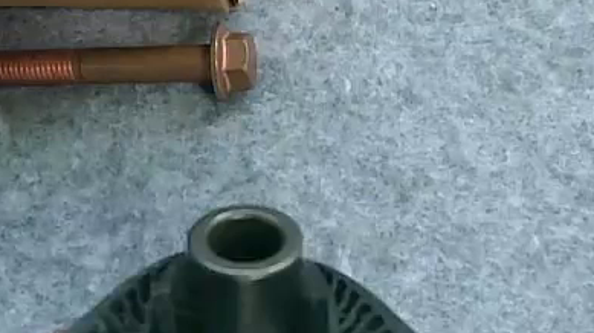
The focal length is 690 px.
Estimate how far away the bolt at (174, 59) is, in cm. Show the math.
Real size ~ 6.2 cm
Opposite edges: (25, 50), (256, 64)
Size in the image = sqrt((256 - 25)**2 + (64 - 50)**2) = 231 px
Depth = focal length * real size / size in the image = 690 * 6.2 / 231 = 18.5 cm
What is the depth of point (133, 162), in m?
0.189
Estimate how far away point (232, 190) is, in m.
0.184
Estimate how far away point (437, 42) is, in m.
0.193
